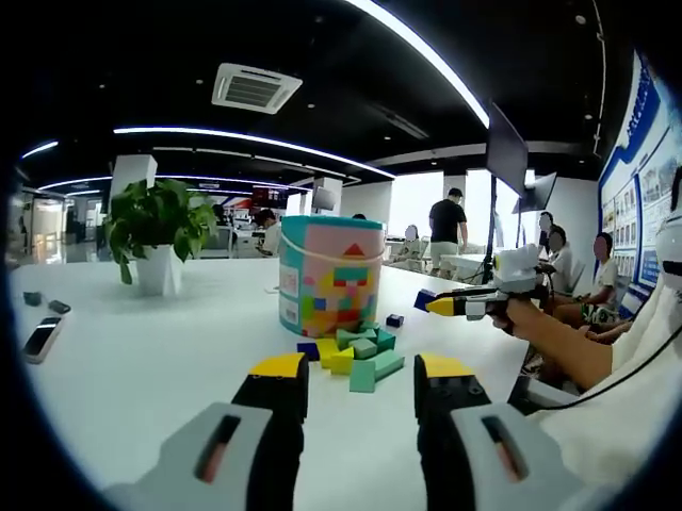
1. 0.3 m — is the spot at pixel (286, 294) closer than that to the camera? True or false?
False
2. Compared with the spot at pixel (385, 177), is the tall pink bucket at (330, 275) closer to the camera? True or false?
True
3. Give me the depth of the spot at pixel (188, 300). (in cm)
Somewhere near 41.8 cm.
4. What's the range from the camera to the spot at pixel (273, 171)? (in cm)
It's 604.5 cm away.
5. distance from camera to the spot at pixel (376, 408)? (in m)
Looks like 0.205 m.
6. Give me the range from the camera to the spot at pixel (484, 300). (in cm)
Looks like 29.2 cm.
